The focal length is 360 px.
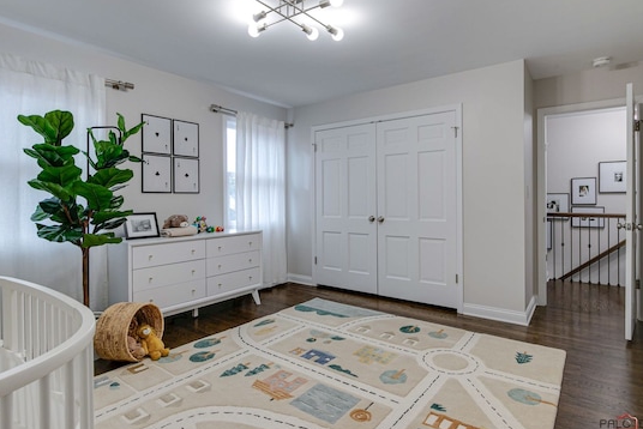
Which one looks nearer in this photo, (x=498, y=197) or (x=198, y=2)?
(x=198, y=2)

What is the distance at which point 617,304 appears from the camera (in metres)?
3.97

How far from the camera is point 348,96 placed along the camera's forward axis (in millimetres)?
4484

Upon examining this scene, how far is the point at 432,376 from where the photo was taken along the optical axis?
2.36 m

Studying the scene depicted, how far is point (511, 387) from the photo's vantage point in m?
2.22

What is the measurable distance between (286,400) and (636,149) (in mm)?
3554

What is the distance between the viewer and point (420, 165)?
3.94 metres

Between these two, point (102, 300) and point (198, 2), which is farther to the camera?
point (102, 300)

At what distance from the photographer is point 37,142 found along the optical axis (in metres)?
2.84

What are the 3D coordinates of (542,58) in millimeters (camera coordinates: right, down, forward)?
(2008, -1422, 3178)

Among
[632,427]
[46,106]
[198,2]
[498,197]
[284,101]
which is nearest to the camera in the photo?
[632,427]

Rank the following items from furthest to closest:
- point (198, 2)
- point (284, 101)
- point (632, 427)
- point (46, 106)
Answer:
1. point (284, 101)
2. point (46, 106)
3. point (198, 2)
4. point (632, 427)

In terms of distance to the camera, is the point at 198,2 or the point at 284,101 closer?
the point at 198,2

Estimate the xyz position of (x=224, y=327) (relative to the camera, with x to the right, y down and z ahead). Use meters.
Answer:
(-0.87, 1.02, 3.34)

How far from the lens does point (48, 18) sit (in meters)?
2.58

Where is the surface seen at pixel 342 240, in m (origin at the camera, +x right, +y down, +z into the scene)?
(0.27, 0.32, 4.62)

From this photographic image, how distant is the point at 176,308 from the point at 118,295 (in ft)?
1.59

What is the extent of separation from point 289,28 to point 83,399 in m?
2.55

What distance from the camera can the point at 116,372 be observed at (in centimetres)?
250

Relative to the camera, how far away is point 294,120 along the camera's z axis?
200 inches

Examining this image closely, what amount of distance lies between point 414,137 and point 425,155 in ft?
0.79

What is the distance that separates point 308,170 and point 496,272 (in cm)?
262

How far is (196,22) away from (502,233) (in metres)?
3.18
